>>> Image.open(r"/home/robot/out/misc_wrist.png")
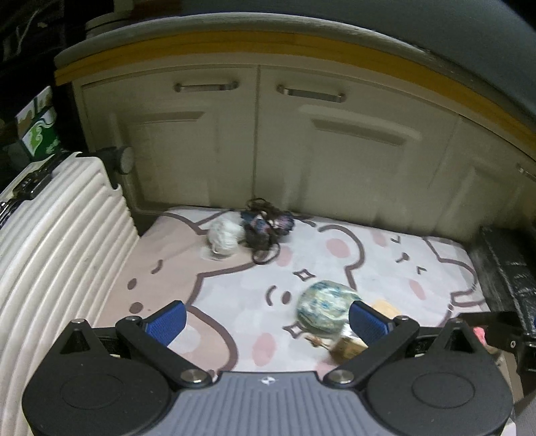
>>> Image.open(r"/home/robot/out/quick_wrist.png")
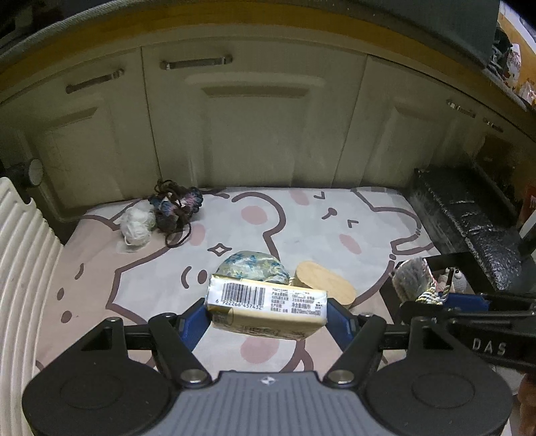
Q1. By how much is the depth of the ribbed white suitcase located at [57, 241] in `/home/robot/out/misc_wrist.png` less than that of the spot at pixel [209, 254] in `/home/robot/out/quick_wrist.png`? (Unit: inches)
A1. 5.5 inches

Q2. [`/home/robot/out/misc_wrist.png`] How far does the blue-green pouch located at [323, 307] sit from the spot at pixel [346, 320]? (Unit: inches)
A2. about 1.5 inches

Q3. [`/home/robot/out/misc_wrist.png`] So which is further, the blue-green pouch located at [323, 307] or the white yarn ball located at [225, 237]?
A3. the white yarn ball

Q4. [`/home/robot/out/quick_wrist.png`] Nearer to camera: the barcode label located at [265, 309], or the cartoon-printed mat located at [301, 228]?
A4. the barcode label

